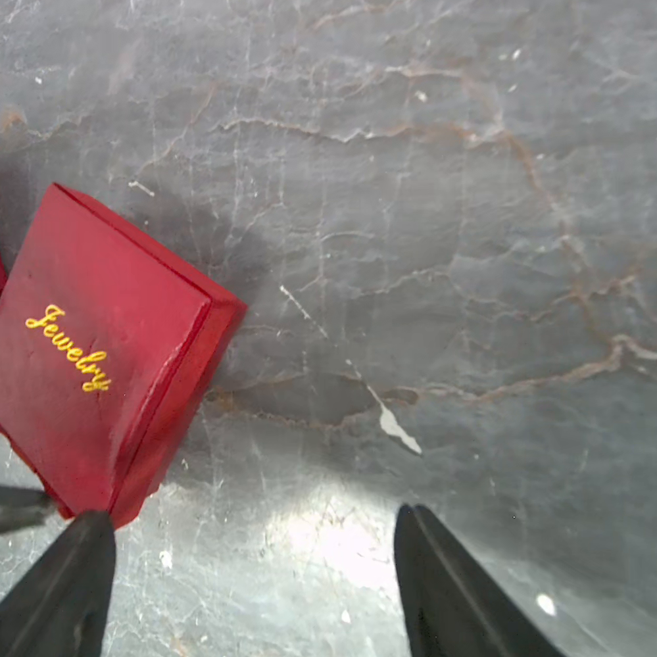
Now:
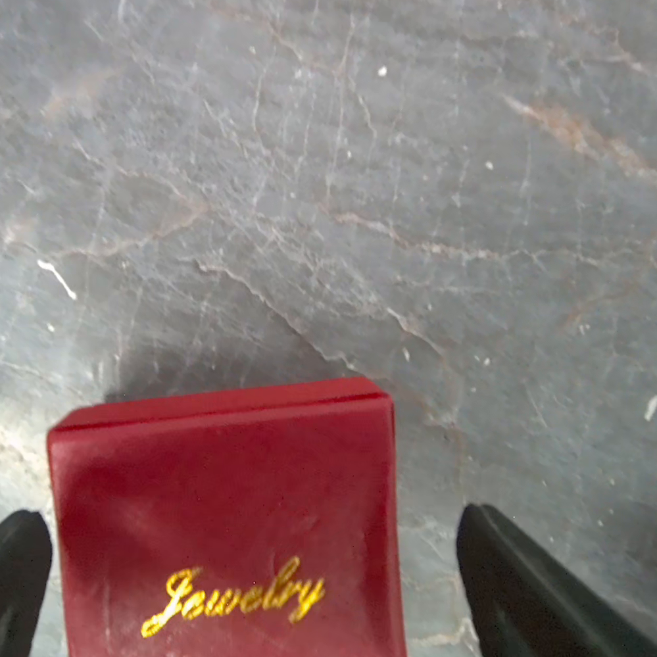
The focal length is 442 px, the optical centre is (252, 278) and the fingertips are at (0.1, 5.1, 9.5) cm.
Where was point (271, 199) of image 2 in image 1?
[258, 48]
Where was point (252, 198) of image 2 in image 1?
[245, 57]
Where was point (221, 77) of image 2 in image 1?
out of view
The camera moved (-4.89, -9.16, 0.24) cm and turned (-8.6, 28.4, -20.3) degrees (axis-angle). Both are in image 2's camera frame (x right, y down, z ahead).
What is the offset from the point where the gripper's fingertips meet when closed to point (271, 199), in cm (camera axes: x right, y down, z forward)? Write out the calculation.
In image 1: (258, 48)
Lens distortion: small
With the camera's turn undone = (258, 48) rotated by (8.6, -28.4, 20.3) degrees = (129, -89)
Shift in y = -89 - 199 = -288 px
Pixels from centre = -89 - 278 = -367 px
Depth = (focal length × move down - pixels from centre × move ahead) / shift = (442 × (-9.16) - (-367) × 0.24) / (-288) = (-4048.72 - (-88.08)) / (-288) = -3960.64 / (-288) = 13.8 cm
Right of the camera ≈ 0.6 cm
Down from the camera ≈ -2.3 cm
Offset = (right, down, depth) - fingertips = (0.6, -2.3, 13.8) - (0.1, 5.1, 9.5) = (0.5, -7.4, 4.3) cm
Between the fingers? no
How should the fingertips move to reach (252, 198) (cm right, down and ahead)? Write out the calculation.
In image 1: (245, 57)
Lens distortion: small
With the camera's turn undone = (245, 57) rotated by (8.6, -28.4, 20.3) degrees = (110, -90)
Shift in y = -90 - 198 = -288 px
Pixels from centre = -90 - 278 = -368 px
Depth = (focal length × move down - pixels from centre × move ahead) / shift = (442 × (-9.16) - (-368) × 0.24) / (-288) = (-4048.72 - (-88.32)) / (-288) = -3960.4 / (-288) = 13.8 cm
Right of the camera ≈ 0.0 cm
Down from the camera ≈ -2.3 cm
Offset = (right, down, depth) - fingertips = (0.0, -2.3, 13.8) - (0.1, 5.1, 9.5) = (-0.1, -7.4, 4.3) cm
Between the fingers? no
